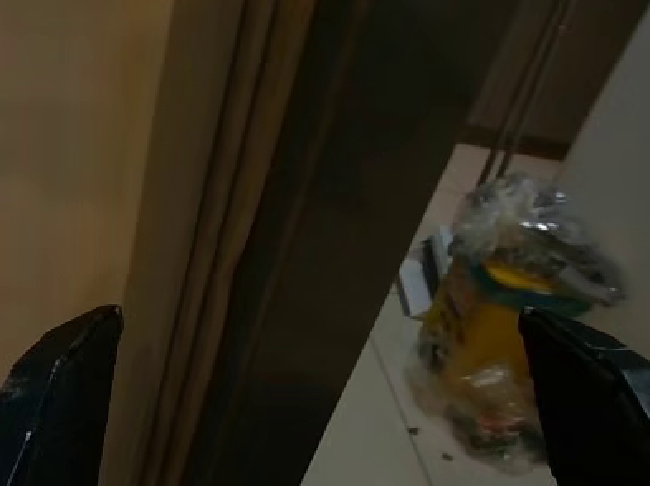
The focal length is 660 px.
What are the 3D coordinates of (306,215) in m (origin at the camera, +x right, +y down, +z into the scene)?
(-0.002, -0.004, 0.086)

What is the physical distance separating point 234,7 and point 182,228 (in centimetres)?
3.8

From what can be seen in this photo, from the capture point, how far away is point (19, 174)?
0.359 feet

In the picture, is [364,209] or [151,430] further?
[151,430]

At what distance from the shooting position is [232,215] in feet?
0.30

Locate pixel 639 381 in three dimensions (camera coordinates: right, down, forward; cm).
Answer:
(3.9, 1.7, 8.5)

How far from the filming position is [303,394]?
4.34 inches

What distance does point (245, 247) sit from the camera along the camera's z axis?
0.09 metres

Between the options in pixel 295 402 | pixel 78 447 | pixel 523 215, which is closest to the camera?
pixel 78 447

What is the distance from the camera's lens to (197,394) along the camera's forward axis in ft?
0.37

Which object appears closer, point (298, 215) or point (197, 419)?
point (298, 215)

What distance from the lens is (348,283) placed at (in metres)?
0.10

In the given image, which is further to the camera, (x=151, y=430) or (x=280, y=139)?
(x=151, y=430)

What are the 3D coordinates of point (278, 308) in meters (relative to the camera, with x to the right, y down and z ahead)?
(-0.007, 0.010, 0.096)

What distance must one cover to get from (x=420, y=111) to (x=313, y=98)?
14 mm

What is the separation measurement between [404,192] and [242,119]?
0.03 meters

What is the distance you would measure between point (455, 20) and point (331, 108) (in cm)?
1.9

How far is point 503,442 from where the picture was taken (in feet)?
3.62

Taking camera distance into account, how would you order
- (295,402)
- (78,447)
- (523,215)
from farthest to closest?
(523,215) → (295,402) → (78,447)

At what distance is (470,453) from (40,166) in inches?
42.19

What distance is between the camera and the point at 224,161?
0.10 metres

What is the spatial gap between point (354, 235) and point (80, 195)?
0.05 metres

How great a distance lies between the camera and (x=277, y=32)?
84 mm
